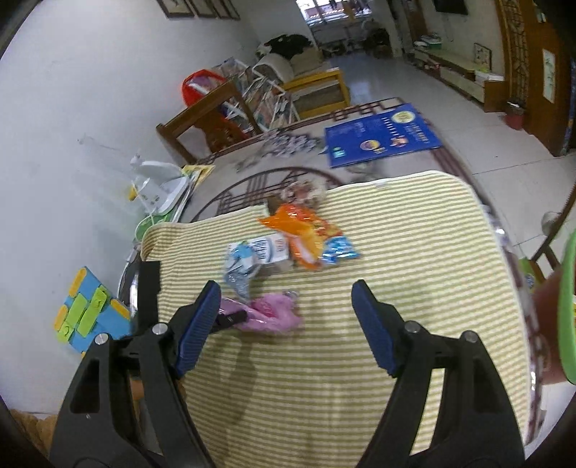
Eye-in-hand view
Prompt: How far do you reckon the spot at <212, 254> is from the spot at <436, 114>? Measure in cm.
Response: About 233.3 centimeters

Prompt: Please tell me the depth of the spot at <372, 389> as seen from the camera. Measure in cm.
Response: About 18.9 centimeters

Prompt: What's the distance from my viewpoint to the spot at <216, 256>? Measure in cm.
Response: About 42.2 centimeters

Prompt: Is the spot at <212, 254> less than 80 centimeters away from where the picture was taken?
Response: Yes

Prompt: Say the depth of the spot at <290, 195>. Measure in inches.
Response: About 15.0 inches

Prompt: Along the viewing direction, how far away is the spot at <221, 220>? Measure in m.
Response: About 0.490 meters

